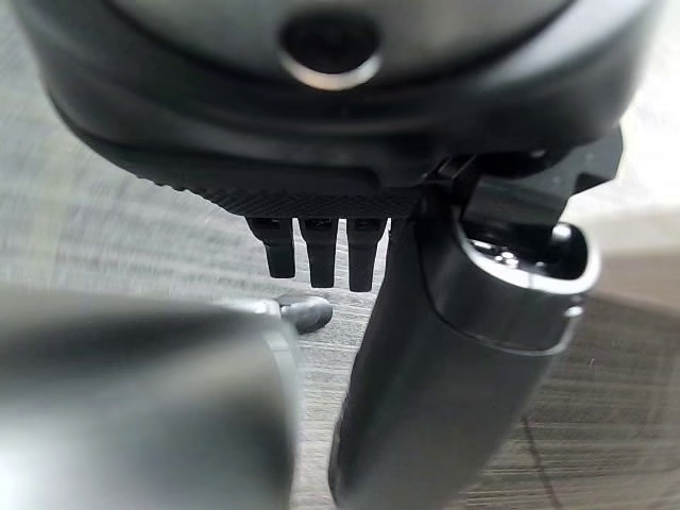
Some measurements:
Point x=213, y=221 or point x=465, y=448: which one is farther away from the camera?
point x=213, y=221
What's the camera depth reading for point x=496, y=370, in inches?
2.6 inches
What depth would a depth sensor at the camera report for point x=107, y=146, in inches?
2.2 inches
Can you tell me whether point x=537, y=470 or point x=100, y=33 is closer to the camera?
point x=100, y=33
